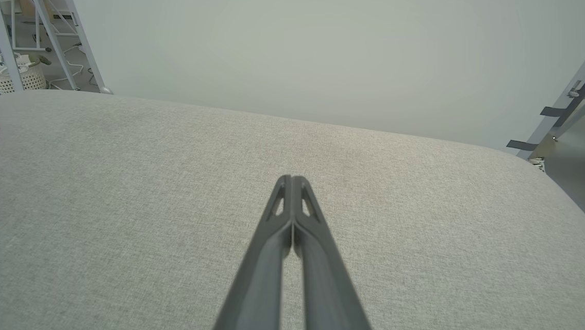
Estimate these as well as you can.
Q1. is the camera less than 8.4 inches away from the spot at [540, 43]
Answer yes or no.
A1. No.

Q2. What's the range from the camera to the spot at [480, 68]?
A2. 20.3 inches.

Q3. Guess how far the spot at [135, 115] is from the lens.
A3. 16.0 inches.

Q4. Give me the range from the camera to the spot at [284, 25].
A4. 21.3 inches.

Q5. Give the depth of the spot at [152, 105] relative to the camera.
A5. 17.7 inches.

